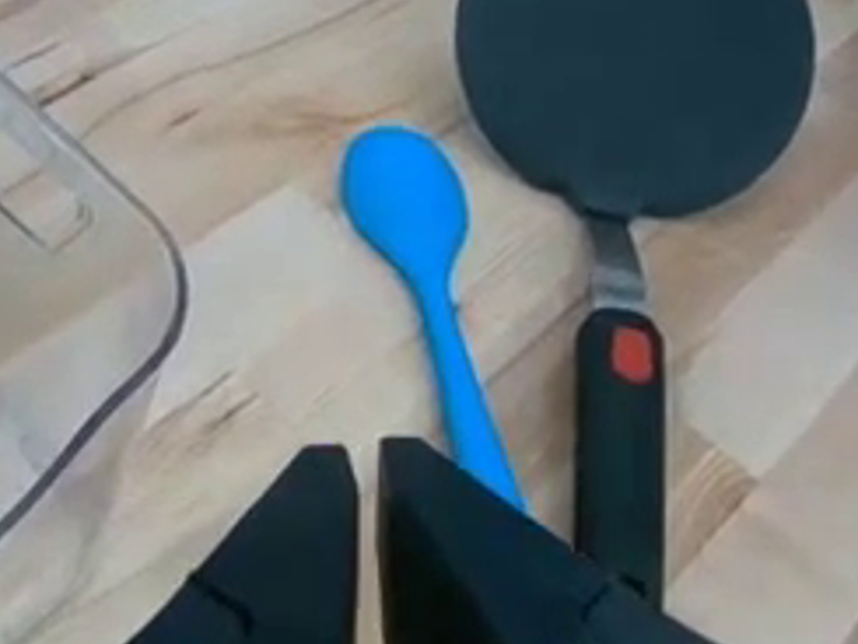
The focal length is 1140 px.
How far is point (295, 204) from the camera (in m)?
0.39
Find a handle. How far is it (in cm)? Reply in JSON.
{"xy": [618, 344], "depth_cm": 33.9}
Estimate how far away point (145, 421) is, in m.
0.33
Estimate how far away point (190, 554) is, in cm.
30.3
